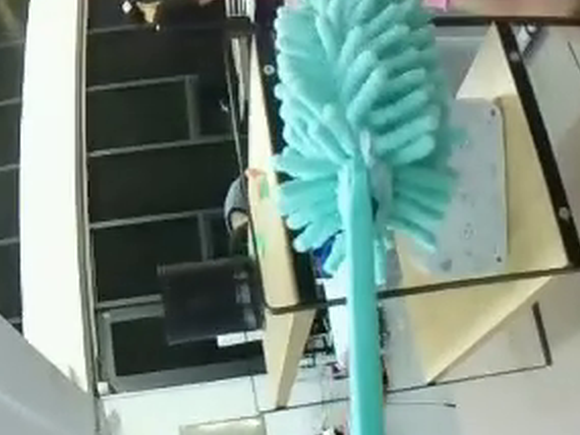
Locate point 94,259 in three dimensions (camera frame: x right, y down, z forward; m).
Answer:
(-1.396, 0.269, 5.163)

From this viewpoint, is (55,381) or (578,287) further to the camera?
(55,381)

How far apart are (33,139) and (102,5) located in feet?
3.963

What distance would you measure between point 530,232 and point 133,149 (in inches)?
197.83

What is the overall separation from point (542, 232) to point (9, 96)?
5369 millimetres

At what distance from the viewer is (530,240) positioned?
0.492 metres

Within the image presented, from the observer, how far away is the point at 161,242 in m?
5.184

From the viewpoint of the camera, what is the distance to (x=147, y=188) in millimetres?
5283

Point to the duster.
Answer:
[357, 86]

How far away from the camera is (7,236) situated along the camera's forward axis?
5036mm

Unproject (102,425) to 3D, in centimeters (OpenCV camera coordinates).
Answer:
(-136.4, 144.8, 503.8)

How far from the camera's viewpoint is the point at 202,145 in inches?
213.93

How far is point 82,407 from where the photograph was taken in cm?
500.2

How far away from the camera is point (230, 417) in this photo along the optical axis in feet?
16.787

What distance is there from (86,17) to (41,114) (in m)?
0.882

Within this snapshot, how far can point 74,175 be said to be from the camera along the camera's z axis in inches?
201.78
